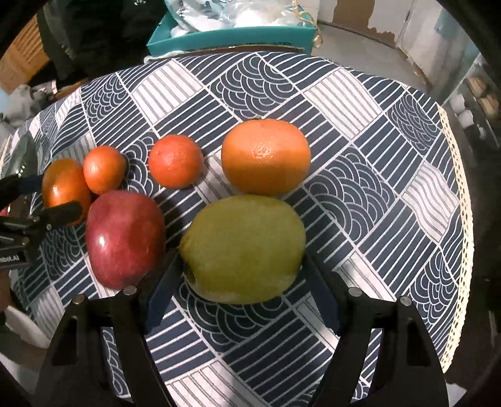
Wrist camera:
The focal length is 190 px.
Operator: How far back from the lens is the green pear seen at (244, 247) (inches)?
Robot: 3.9 in.
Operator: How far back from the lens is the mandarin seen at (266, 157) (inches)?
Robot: 4.4 in.
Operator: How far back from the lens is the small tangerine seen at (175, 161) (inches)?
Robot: 5.2 in.
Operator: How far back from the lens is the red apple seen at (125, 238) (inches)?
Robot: 4.1 in.
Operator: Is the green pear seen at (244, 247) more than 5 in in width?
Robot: No.
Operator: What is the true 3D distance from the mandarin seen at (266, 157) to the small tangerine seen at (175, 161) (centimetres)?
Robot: 6.6 cm.
